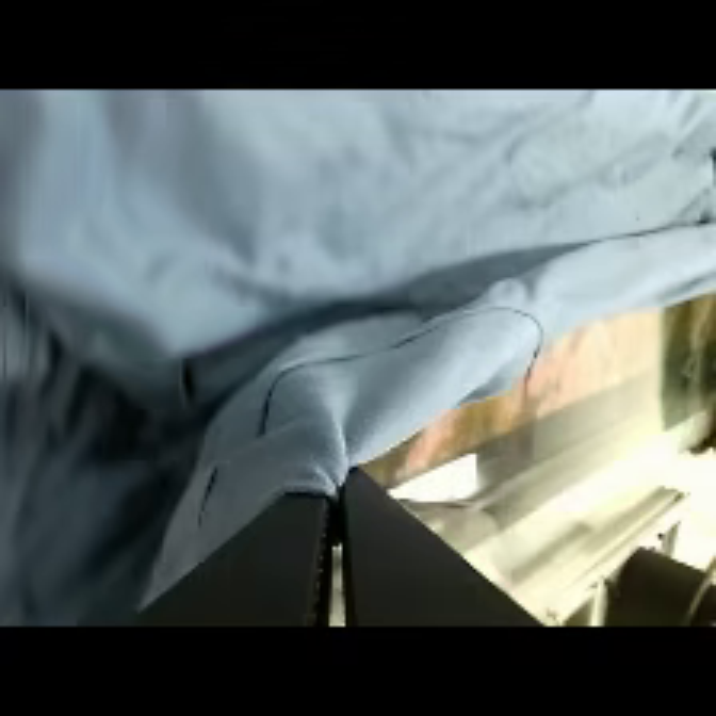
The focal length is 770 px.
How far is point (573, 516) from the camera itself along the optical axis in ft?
2.251

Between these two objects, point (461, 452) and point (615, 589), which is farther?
point (615, 589)

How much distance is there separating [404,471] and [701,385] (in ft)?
1.772

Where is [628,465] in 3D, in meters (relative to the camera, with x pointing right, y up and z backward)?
(0.292, -0.094, -0.763)

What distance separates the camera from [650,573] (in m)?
0.733

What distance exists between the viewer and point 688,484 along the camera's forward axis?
93.3cm

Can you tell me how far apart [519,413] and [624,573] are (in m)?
0.277

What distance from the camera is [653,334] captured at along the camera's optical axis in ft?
2.386

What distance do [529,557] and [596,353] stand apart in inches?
7.10

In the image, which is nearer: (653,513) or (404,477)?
(404,477)

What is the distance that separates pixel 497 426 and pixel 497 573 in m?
0.132

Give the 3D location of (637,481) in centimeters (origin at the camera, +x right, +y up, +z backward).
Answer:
(31.5, -11.5, -79.5)

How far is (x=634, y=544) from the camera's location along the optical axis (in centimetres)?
76.7

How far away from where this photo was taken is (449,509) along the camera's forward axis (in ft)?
1.747

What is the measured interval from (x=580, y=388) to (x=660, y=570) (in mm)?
226

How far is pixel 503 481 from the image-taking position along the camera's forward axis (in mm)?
580

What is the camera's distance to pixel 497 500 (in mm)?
581

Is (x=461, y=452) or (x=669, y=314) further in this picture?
(x=669, y=314)

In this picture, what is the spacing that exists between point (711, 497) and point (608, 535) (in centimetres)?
34.7

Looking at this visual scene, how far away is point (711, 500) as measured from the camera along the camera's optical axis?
3.344ft

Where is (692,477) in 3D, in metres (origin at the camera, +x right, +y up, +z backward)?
(0.438, -0.131, -0.938)
